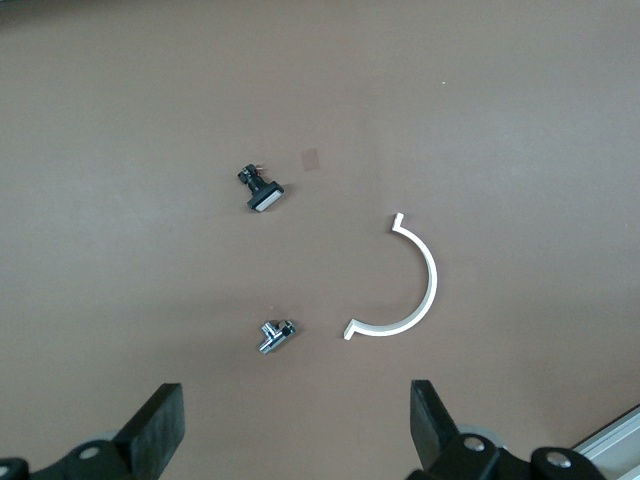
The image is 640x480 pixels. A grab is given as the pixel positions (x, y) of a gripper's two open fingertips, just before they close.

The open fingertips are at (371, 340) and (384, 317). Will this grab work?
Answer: Yes

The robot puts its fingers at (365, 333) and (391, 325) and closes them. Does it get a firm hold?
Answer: No

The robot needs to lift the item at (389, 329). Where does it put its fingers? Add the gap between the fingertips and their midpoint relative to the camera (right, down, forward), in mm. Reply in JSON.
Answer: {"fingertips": [[416, 294], [436, 303]], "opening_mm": 30, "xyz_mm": [147, 78, 552]}

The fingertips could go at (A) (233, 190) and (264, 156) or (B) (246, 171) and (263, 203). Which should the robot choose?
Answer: A

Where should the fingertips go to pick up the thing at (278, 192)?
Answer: [[248, 214], [278, 173]]

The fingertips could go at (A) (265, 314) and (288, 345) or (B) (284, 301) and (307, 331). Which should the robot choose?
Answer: A

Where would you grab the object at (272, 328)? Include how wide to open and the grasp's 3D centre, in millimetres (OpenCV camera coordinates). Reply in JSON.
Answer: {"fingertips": [[263, 316], [285, 346]], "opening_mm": 54, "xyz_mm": [-72, 129, 571]}

